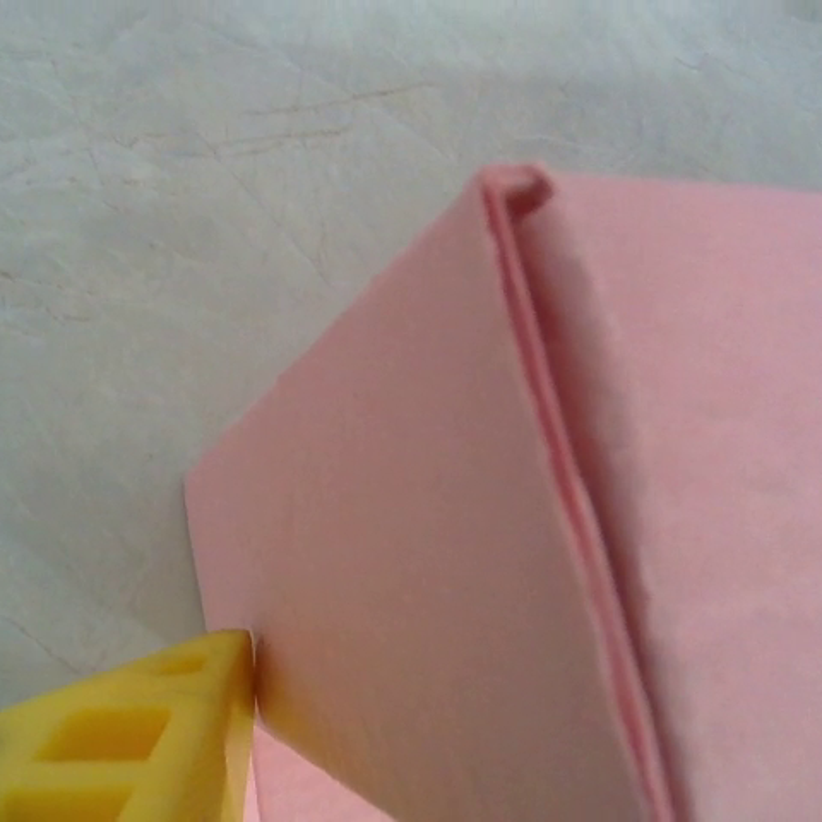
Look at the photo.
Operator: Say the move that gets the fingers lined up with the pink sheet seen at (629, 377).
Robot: right 1.9 cm; up 5.4 cm
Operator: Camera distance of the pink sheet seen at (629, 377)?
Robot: 4.7 cm
